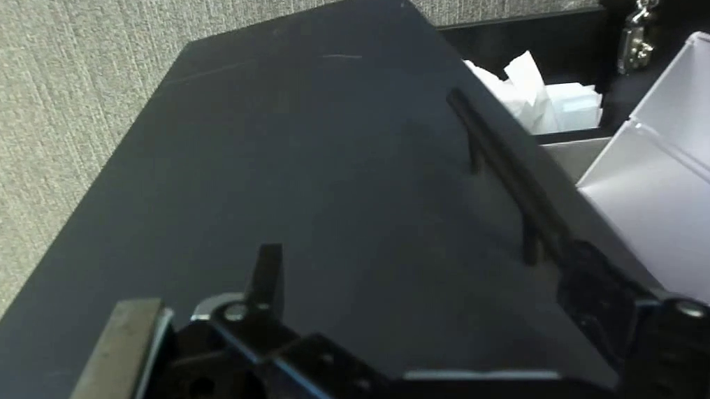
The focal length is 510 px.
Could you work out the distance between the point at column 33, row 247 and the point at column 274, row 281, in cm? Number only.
104.7

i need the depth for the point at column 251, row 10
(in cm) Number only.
77.7

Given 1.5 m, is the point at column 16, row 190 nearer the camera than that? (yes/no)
yes

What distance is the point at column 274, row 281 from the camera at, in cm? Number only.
13.0

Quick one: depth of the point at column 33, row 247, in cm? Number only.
97.9

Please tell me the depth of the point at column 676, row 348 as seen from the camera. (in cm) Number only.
9.6

